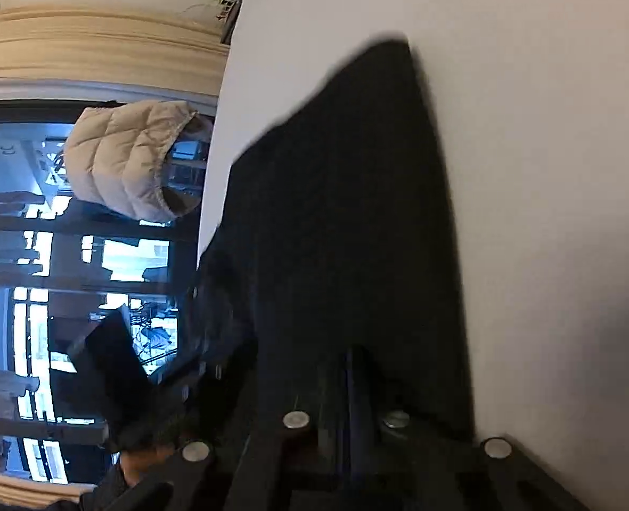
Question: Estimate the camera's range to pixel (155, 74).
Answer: 151.8 cm

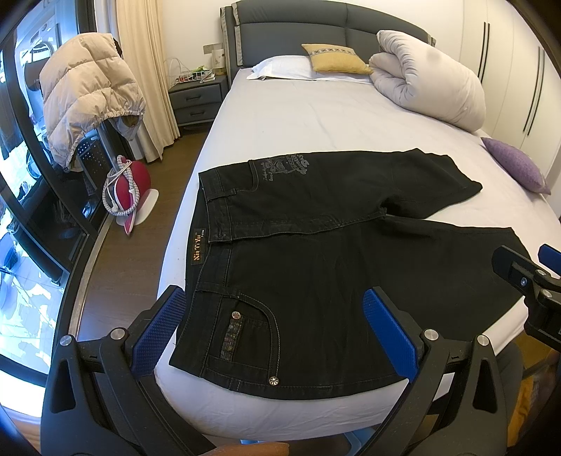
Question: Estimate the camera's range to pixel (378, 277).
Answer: 32.4 cm

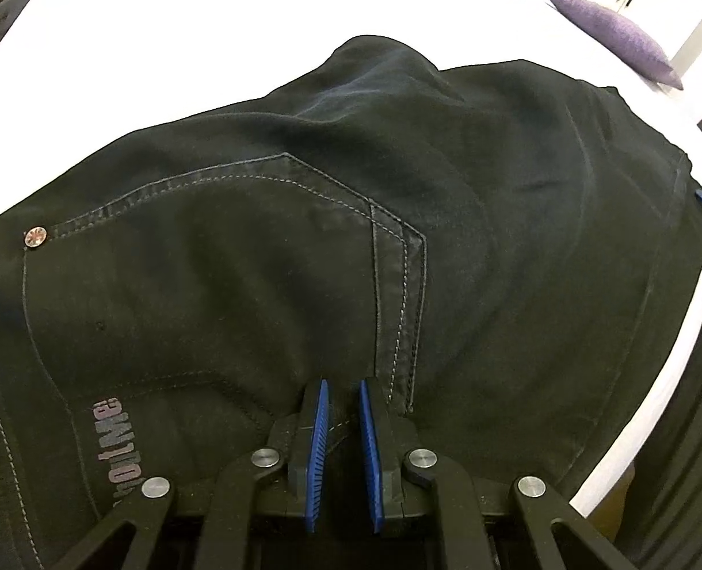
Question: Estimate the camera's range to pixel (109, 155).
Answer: 12.9 cm

